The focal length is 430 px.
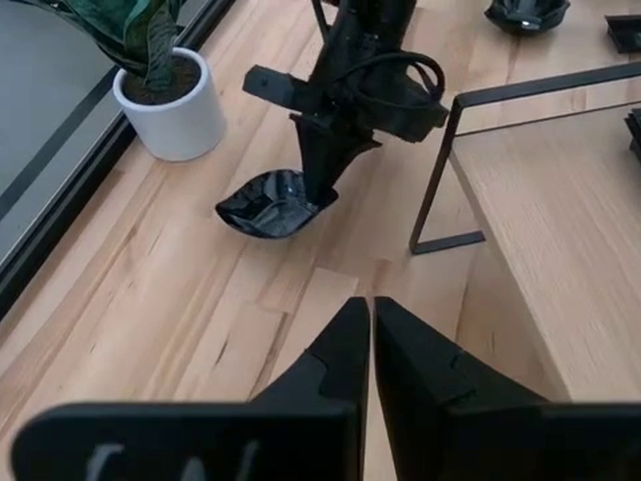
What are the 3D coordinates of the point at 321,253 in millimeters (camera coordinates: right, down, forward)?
(1, 12, 408)

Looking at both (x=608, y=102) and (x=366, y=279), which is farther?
(x=608, y=102)

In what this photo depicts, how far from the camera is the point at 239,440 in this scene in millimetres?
34

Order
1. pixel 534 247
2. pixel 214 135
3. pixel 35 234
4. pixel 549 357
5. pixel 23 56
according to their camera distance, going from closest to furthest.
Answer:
pixel 549 357 → pixel 534 247 → pixel 35 234 → pixel 214 135 → pixel 23 56

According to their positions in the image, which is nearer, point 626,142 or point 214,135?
point 626,142

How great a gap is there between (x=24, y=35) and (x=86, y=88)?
0.596 m

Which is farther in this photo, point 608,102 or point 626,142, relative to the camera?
point 608,102

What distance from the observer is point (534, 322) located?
215mm

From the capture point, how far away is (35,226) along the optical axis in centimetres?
42.2

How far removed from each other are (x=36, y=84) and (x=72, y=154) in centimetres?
63.5

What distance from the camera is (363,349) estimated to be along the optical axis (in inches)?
2.95

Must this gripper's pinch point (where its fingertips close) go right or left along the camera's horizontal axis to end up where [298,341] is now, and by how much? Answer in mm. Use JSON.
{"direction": "left", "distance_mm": 32}

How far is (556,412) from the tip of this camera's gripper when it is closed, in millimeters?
76

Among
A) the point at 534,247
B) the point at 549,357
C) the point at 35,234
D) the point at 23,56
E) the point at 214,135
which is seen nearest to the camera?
the point at 549,357

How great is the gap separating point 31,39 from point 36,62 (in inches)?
7.24

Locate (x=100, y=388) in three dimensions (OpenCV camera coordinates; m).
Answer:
(-0.180, 0.121, 0.356)

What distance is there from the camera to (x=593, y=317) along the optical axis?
21.2 centimetres

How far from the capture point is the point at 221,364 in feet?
1.185

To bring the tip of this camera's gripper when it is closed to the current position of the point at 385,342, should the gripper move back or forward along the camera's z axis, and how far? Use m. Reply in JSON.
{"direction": "back", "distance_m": 0.025}

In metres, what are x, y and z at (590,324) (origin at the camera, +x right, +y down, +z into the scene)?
(0.135, 0.042, 0.210)

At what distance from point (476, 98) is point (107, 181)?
0.386 m

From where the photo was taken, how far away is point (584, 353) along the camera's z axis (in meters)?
0.203

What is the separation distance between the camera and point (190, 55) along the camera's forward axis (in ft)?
1.461

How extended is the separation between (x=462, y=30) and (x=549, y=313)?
47.6 cm

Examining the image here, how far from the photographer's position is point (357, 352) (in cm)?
7.3

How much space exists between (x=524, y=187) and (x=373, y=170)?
213 mm

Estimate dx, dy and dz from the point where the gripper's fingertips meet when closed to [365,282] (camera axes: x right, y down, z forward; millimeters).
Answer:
(27, 18, 281)
